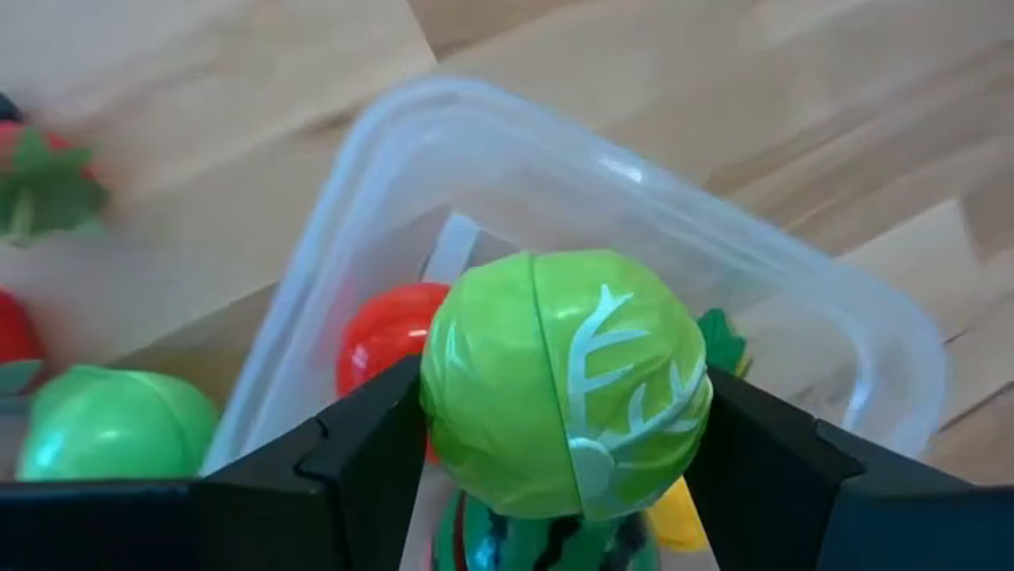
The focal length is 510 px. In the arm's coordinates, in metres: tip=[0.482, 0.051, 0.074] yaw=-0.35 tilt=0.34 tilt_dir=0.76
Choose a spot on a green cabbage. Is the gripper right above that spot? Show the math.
Green cabbage: pixel (566, 381)
Where the gripper would land: (558, 379)
Gap right in the picture: about -0.007 m
Gap up in the picture: about 0.006 m
Picture right, in the arm's axes = (cos(yaw), sin(yaw)) = (cos(-0.35), sin(-0.35)) = (0.939, -0.343)
Picture up, in the arm's axes = (-sin(yaw), cos(yaw)) = (0.343, 0.939)
Move = gap right * picture right + gap up * picture up = -0.007 * (0.939, -0.343) + 0.006 * (0.343, 0.939) = (-0.005, 0.008) m
Target = tip + move = (0.482, 0.051) + (-0.005, 0.008) = (0.477, 0.059) m
Length of the move = sqrt((-0.005)^2 + 0.008^2) = 0.009 m
Lined up (within 0.02 m)? 0.009 < 0.02, so yes
